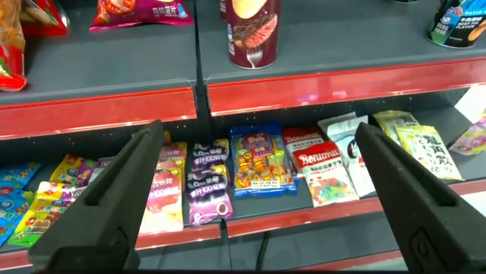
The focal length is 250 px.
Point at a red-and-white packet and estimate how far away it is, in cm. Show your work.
Location: (320, 160)
Edge pixels: (314, 145), (336, 202)
Span in pixels = sqrt((336 - 314)^2 + (202 - 145)^2) = 61 px
Real span ≈ 16.3 cm
Distance = focal length * real span / span in pixels = 250 * 16.3 / 61 = 66.8 cm
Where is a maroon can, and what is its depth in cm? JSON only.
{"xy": [252, 14], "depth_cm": 27.0}
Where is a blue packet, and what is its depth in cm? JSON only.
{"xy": [263, 180], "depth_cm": 64.4}
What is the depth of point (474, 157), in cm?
74.7
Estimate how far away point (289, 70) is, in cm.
30.9
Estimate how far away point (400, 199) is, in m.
0.091
